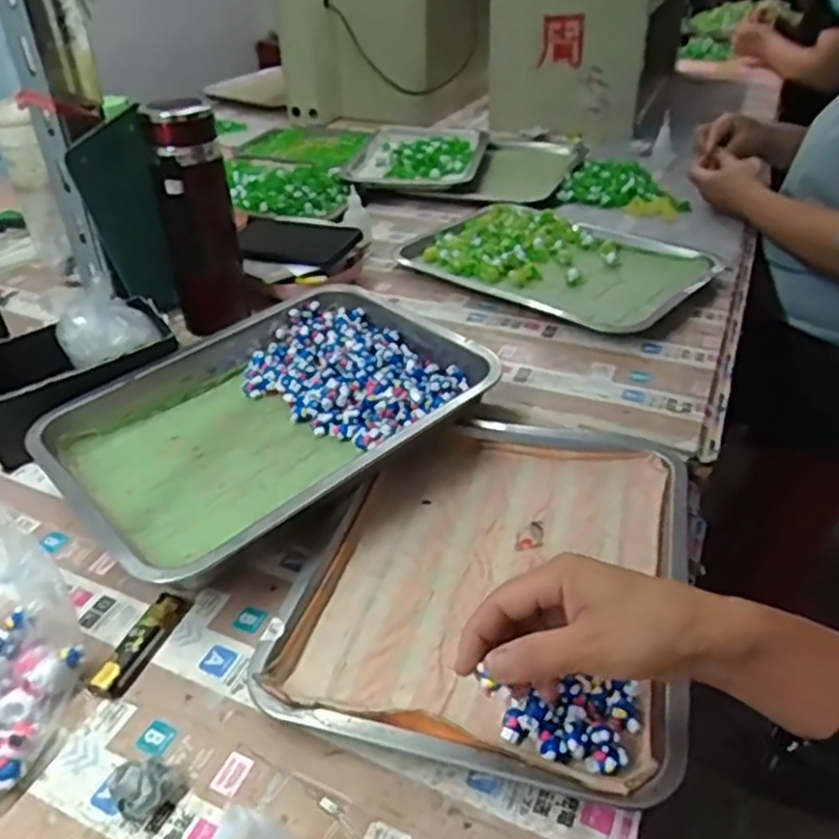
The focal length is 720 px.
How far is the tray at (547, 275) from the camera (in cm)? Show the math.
Edges: (396, 257), (722, 267)
True span: about 39.3 cm
Span in pixels = sqrt((722 - 396)^2 + (267 - 257)^2) = 326 px
Distance = focal length * true span / span in pixels = 720 * 39.3 / 326 = 86.8 cm
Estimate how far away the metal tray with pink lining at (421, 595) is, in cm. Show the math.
Edges: (248, 684), (686, 684)
True span: about 31.7 cm
Span in pixels = 686 - 248 = 438 px
Distance = focal length * true span / span in pixels = 720 * 31.7 / 438 = 52.1 cm
